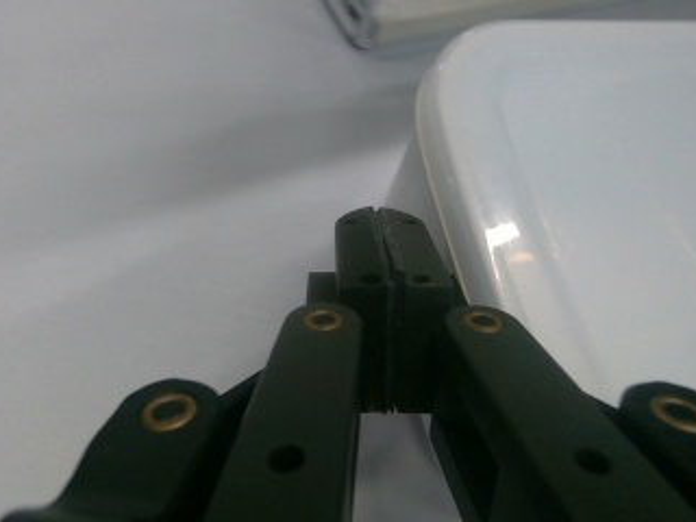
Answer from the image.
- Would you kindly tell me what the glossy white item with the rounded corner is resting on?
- A pale grey-white surface
- Find the distance between the pale grey-white tabletop at (103, 183) and the camera.
- Approximately 13.2 cm.
- how far away is point (301, 212) from the camera in this shot
- Approximately 14.1 cm.
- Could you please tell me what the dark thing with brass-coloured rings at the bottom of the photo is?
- A robot gripper
- Where along the depth axis is point (368, 183), counting from the camera?
- Approximately 15.1 cm.
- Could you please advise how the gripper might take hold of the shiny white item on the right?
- Open the jaws, then gently grip its edge
